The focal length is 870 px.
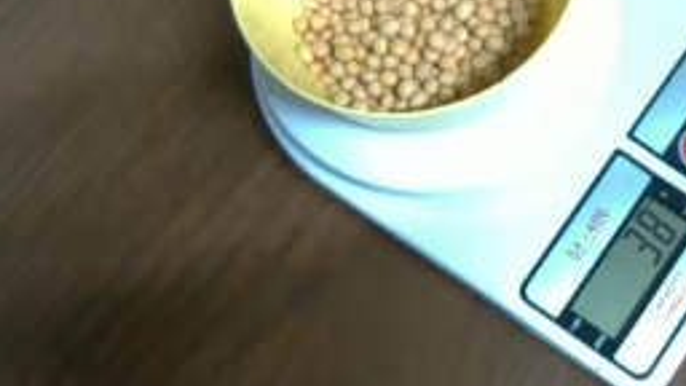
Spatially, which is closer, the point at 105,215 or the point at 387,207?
the point at 387,207

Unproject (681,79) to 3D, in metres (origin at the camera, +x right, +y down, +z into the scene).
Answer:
(0.129, -0.044, 0.318)

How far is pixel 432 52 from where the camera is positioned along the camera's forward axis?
31.1 cm

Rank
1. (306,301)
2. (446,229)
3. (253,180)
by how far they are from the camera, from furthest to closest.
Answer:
(253,180) → (306,301) → (446,229)

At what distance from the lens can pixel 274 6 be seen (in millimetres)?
319

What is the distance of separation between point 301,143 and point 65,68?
0.134 m

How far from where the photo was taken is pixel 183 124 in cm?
38.1

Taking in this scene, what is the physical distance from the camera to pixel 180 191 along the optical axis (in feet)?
1.216

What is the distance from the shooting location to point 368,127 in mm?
298

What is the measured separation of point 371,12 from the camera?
1.063ft

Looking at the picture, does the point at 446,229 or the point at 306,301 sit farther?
the point at 306,301

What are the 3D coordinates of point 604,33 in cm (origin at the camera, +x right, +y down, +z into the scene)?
(9.9, -6.1, 32.2)

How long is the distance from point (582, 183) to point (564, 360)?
2.59 inches

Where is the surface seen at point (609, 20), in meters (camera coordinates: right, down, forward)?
(0.102, -0.066, 0.323)

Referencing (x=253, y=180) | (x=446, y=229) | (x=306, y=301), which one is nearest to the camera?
(x=446, y=229)

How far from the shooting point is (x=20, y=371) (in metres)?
0.359

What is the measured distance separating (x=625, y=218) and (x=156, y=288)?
185mm

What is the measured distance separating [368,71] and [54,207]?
0.152m

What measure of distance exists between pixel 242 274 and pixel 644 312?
0.156 meters

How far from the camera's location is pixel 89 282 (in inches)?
14.39

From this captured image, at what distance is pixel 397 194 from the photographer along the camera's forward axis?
0.325 m

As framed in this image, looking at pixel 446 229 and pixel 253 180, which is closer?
pixel 446 229

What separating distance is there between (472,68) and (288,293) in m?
0.113
